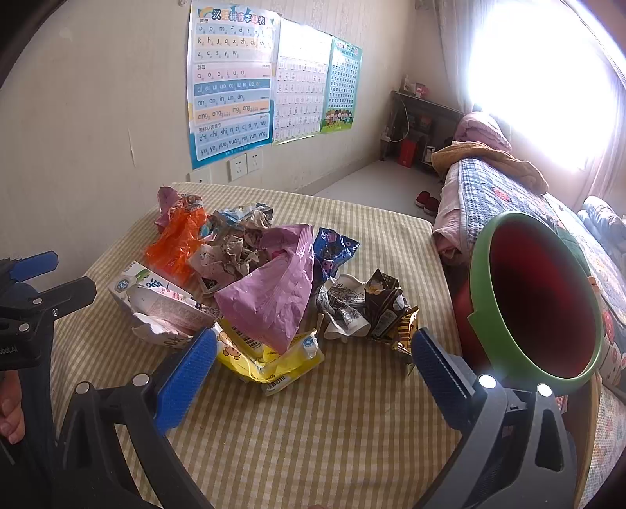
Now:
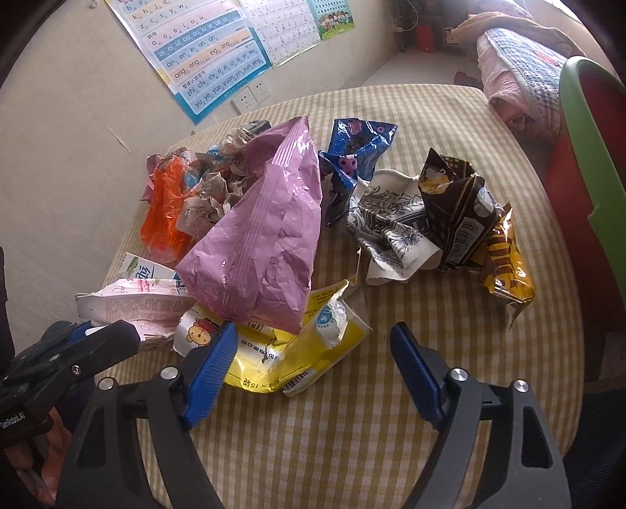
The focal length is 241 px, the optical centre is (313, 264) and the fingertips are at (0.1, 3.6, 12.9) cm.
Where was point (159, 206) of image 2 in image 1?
[172, 237]
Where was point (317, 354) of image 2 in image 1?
[301, 362]
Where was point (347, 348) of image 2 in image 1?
[310, 366]
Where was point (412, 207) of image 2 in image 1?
[357, 300]
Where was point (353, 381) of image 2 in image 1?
[305, 395]
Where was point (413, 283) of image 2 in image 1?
[349, 344]
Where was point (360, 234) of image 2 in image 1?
[325, 307]
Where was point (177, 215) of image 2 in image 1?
[188, 252]
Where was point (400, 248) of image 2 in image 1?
[348, 319]
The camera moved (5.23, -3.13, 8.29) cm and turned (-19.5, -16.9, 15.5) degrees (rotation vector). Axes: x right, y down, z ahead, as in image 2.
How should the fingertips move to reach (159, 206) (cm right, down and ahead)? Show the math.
Match in image 1: (172, 237)
Lens distortion: too large to triangulate
Depth ≈ 21.9 cm
Right of the camera ≈ -16.9 cm
Down from the camera ≈ -6.3 cm
From the fingertips = (right, down, depth) − fingertips = (-16.9, -6.3, 21.9) − (0.1, 3.6, 12.9) = (-17.0, -9.9, 9.0) cm
If I closed now, would that point be between the fingertips? no
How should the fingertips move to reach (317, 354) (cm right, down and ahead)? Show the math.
Match in image 1: (301, 362)
Lens distortion: too large to triangulate
Depth ≈ 10.7 cm
Right of the camera ≈ 0.2 cm
Down from the camera ≈ 4.2 cm
From the fingertips = (right, down, depth) − fingertips = (0.2, 4.2, 10.7) − (0.1, 3.6, 12.9) = (0.1, 0.6, -2.2) cm
If I closed now, would that point be between the fingertips? yes
